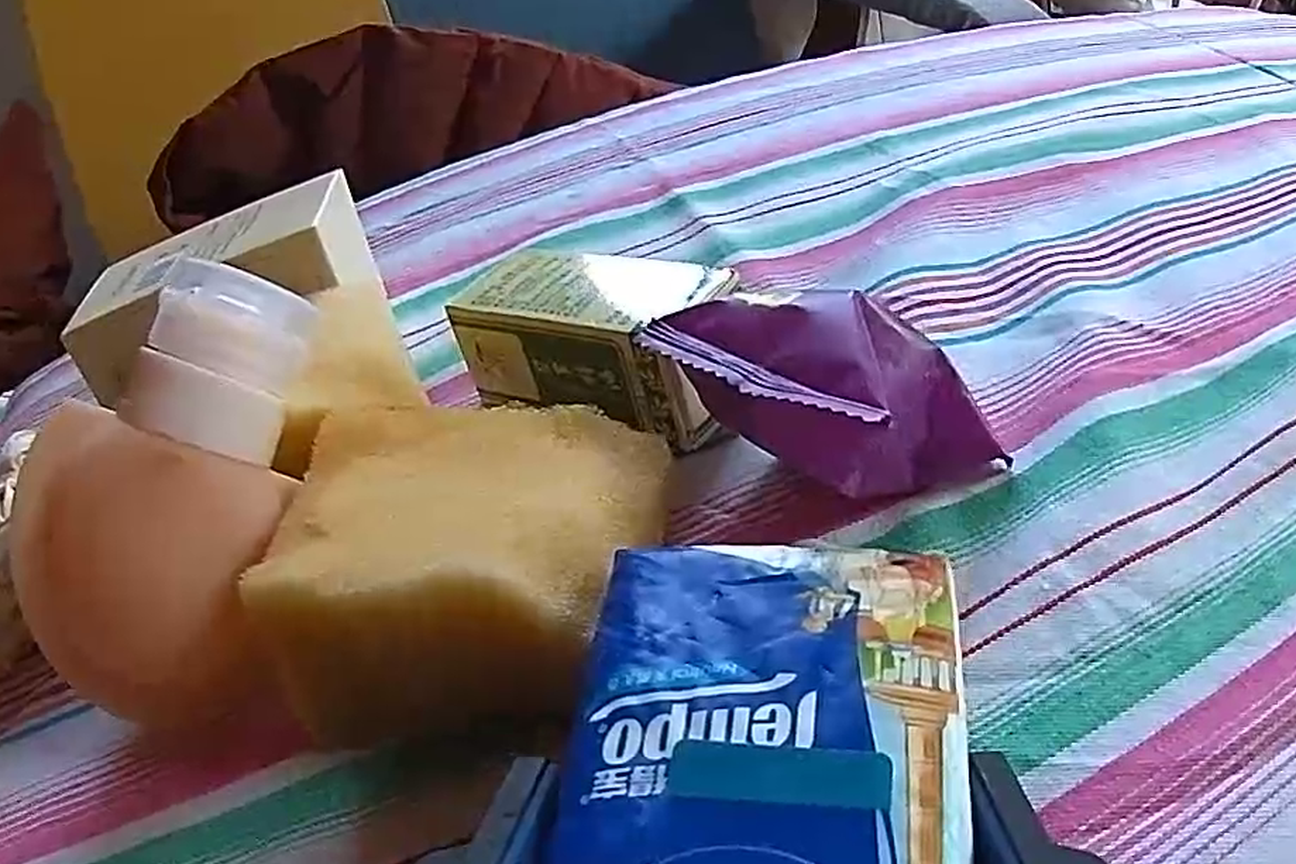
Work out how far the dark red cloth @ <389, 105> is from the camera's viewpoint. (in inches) 17.8 in
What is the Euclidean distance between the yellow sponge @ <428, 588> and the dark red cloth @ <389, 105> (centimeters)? 46.3 cm
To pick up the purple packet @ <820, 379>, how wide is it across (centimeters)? 3.3 cm
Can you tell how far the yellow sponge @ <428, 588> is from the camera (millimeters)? 128 mm
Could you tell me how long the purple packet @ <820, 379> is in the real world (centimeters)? 6.0 cm
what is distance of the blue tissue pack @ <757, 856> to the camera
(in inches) 3.7 in
